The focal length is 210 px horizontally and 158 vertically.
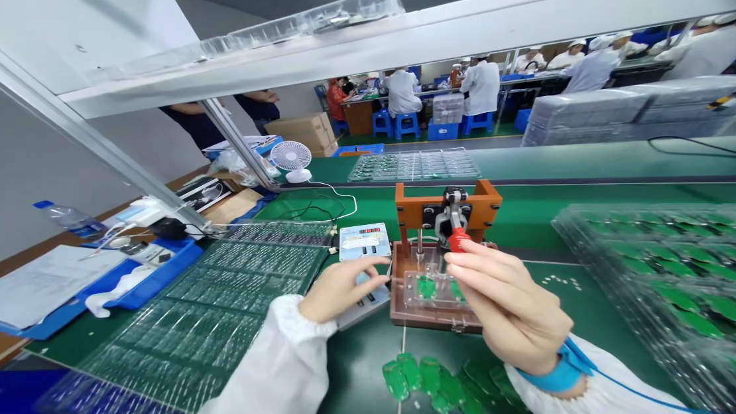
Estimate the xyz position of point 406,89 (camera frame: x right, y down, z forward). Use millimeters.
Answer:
(548, -2228, 2816)

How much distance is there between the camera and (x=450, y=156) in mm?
924

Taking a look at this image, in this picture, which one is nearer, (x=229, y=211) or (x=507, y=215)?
(x=507, y=215)

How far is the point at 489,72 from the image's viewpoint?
2389 mm

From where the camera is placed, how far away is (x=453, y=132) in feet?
10.145

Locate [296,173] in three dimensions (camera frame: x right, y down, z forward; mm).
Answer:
(-324, -205, 925)

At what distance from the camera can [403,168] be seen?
2.876 feet

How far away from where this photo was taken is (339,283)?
0.296 m

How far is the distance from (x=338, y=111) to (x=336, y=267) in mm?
4329

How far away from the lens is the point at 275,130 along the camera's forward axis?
1.997m

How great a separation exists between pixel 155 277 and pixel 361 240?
510mm

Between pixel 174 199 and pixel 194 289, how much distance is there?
12.63 inches

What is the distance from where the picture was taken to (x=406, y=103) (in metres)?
2.929

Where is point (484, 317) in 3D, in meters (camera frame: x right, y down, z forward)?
(0.087, 0.110, 0.167)

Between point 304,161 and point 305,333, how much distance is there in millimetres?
778

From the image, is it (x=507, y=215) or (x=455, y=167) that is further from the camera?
(x=455, y=167)

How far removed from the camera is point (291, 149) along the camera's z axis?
0.781 metres

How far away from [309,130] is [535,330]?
2.134 m

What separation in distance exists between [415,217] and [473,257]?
129mm

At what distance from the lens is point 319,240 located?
22.05 inches
